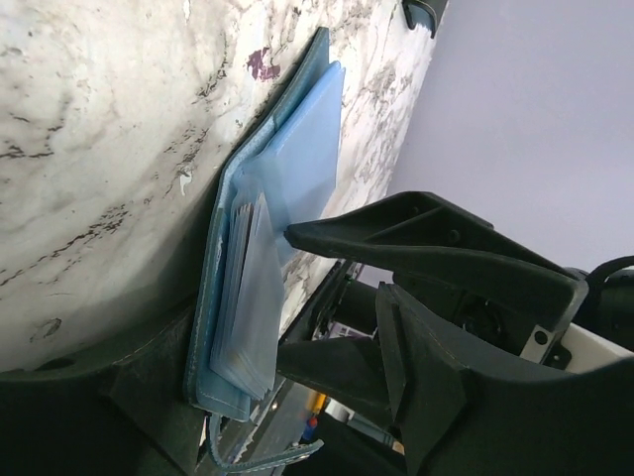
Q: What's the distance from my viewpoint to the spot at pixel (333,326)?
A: about 535 millimeters
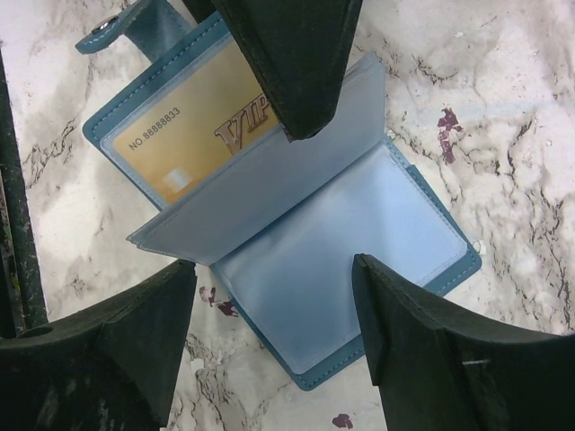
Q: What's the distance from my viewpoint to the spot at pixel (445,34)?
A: about 160 millimeters
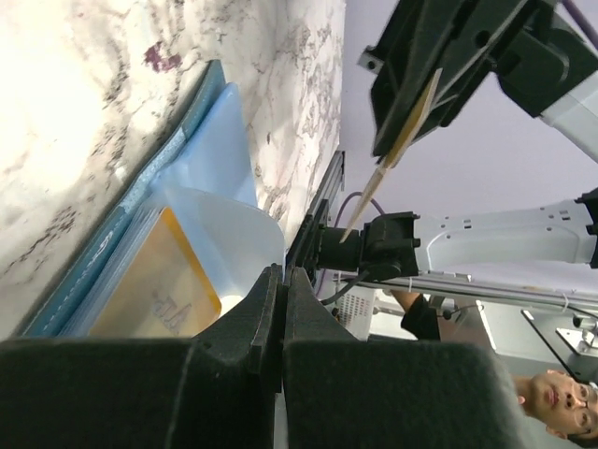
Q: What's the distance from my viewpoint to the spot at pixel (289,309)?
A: about 96 millimeters
